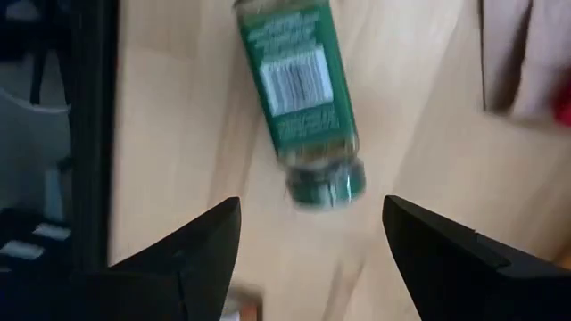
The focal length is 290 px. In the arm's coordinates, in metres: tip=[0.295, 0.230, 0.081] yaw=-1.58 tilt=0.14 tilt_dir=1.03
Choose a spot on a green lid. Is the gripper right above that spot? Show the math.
Green lid: at (327, 186)
Going straight down, the gripper lands at: (315, 175)
Offset right in the picture ≈ 0.006 m
Offset up in the picture ≈ -0.006 m
Picture right, in the arm's axes = (cos(yaw), sin(yaw)) = (cos(-1.58), sin(-1.58)) = (-0.009, -1.000)
Picture up, in the arm's axes = (-sin(yaw), cos(yaw)) = (1.000, -0.009)
Move = offset right × picture right + offset up × picture up = 0.006 × (-0.009, -1.000) + (-0.006) × (1.000, -0.009) = (-0.006, -0.006) m
Goal = tip + move = (0.295, 0.230) + (-0.006, -0.006) = (0.289, 0.224) m
Length of the move = √((-0.006)² + (-0.006)²) = 0.008 m
Lined up (within 0.02 m)? 0.008 < 0.02, so yes
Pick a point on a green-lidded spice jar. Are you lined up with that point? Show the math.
Green-lidded spice jar: at (286, 26)
Going straight down, the gripper lands at: (315, 175)
Offset right in the picture ≈ -0.015 m
Offset up in the picture ≈ 0.069 m
Picture right, in the arm's axes = (cos(yaw), sin(yaw)) = (cos(-1.58), sin(-1.58)) = (-0.009, -1.000)
Picture up, in the arm's axes = (-sin(yaw), cos(yaw)) = (1.000, -0.009)
Move = offset right × picture right + offset up × picture up = -0.015 × (-0.009, -1.000) + 0.069 × (1.000, -0.009) = (0.069, 0.014) m
Goal = tip + move = (0.295, 0.230) + (0.069, 0.014) = (0.364, 0.244) m
Length of the move = √(0.069² + 0.014²) = 0.070 m
Lined up (within 0.02 m)? 0.070 ≥ 0.02, so no
